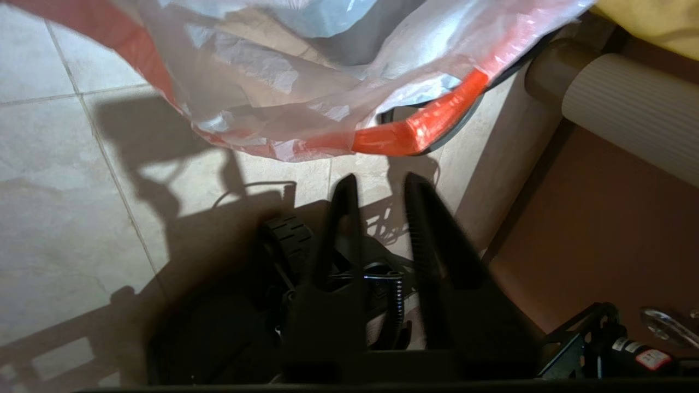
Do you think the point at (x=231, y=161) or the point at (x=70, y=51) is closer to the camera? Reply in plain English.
Checking the point at (x=231, y=161) against the point at (x=70, y=51), the one with less depth is the point at (x=70, y=51).
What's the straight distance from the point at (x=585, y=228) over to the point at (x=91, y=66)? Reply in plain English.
The distance separating the point at (x=585, y=228) and the point at (x=91, y=66) is roughly 126.2 centimeters.
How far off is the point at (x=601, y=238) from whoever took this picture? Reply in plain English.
The point at (x=601, y=238) appears at a camera distance of 106.2 centimeters.
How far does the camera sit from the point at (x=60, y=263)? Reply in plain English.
The picture puts the point at (x=60, y=263) at a depth of 44.5 centimeters.
